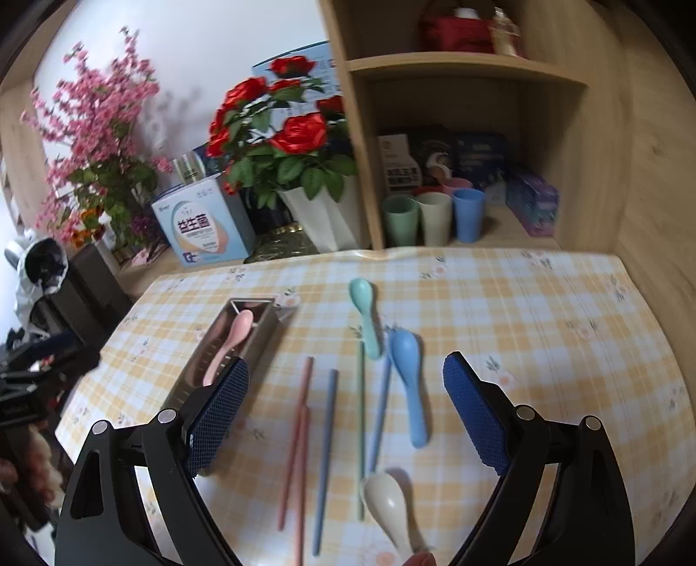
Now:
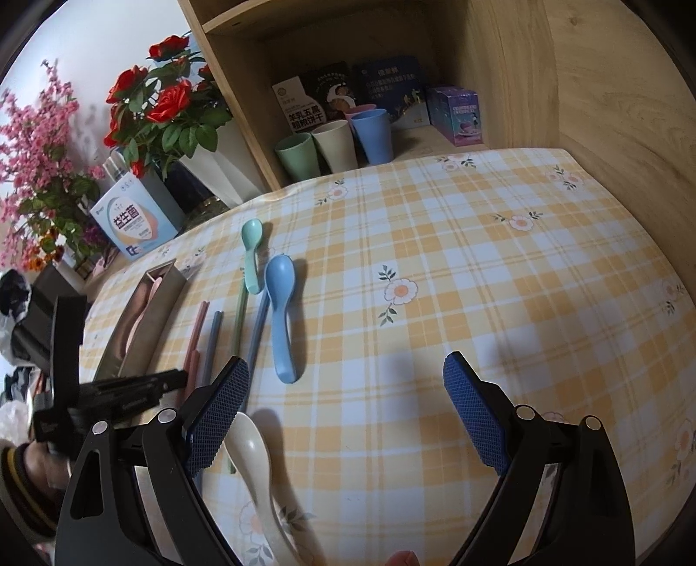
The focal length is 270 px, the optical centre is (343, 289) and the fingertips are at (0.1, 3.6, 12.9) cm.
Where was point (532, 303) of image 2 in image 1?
[586, 399]
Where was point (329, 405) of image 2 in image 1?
[453, 466]
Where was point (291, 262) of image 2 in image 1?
[414, 339]
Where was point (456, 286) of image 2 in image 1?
[541, 381]
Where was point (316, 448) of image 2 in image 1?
[442, 499]
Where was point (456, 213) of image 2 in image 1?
[540, 315]
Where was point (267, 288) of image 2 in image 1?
[392, 360]
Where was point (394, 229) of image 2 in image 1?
[495, 323]
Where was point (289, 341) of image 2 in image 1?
[422, 414]
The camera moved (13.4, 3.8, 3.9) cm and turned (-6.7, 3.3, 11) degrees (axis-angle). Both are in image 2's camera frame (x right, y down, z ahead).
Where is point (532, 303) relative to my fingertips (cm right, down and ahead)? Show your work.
In image 1: (586, 399)
Lens distortion: too large to triangulate
Estimated depth ≈ 18.7 cm
Right of the camera ≈ 16.0 cm
Down from the camera ≈ 1.2 cm
From the fingertips = (right, down, depth) − fingertips = (16.0, 1.2, 18.7) − (0.1, 3.6, 12.9) = (15.9, -2.4, 5.8) cm
If I closed now, would that point be between the fingertips? no
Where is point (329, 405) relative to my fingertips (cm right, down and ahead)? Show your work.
In image 1: (453, 466)
Lens distortion: too large to triangulate
Estimated depth ≈ 19.0 cm
Right of the camera ≈ -1.1 cm
Down from the camera ≈ 8.7 cm
From the fingertips = (right, down, depth) − fingertips = (-1.1, 8.7, 19.0) − (0.1, 3.6, 12.9) = (-1.2, 5.1, 6.1) cm
If I closed now, would that point be between the fingertips? no
